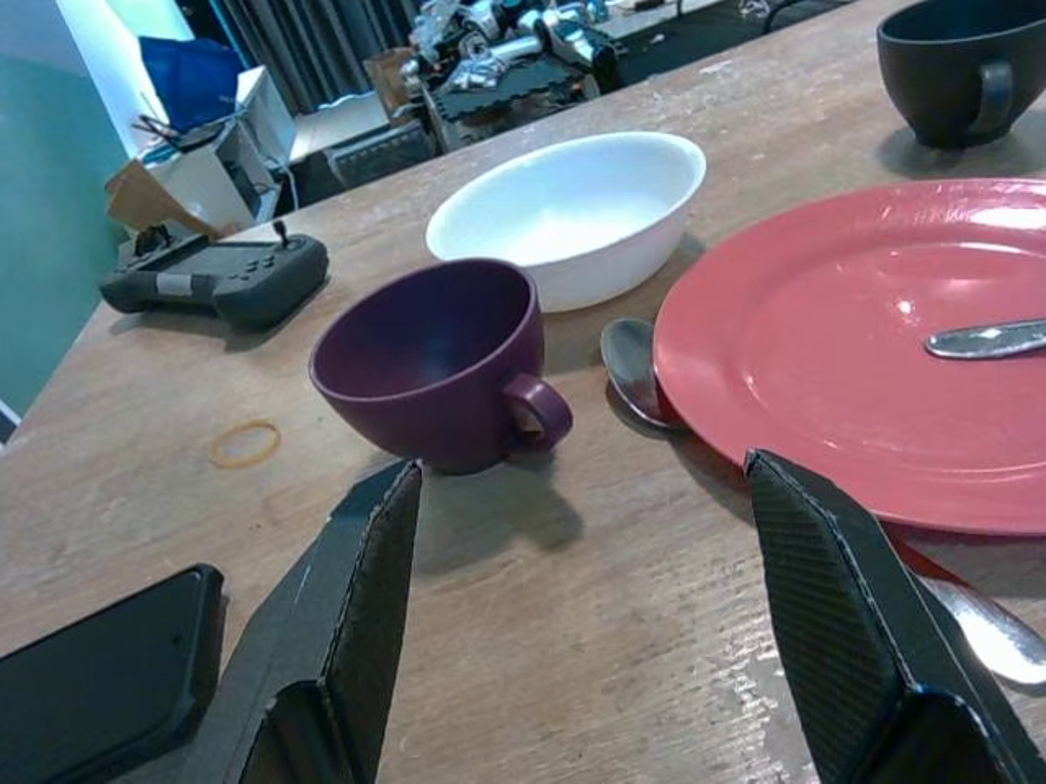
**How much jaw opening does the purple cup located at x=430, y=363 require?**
8 centimeters

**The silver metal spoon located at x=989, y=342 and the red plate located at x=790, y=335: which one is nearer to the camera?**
the silver metal spoon

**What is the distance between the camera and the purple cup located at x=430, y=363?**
31 centimeters

